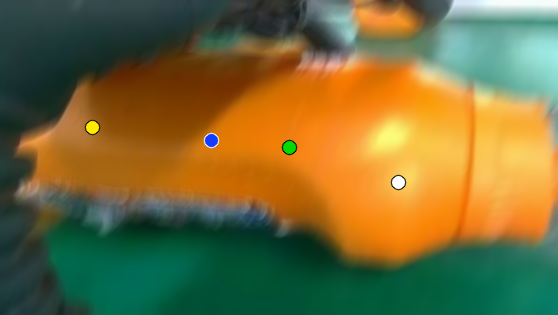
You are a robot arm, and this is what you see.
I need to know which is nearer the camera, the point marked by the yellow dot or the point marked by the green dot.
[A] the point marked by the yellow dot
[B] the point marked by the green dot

[B]

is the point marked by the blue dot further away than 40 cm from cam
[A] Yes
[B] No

[B]

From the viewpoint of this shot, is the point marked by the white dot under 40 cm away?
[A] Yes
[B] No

[A]

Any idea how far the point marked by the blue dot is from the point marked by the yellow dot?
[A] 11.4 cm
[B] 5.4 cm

[B]

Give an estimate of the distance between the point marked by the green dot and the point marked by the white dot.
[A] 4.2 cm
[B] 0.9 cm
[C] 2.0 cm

[A]

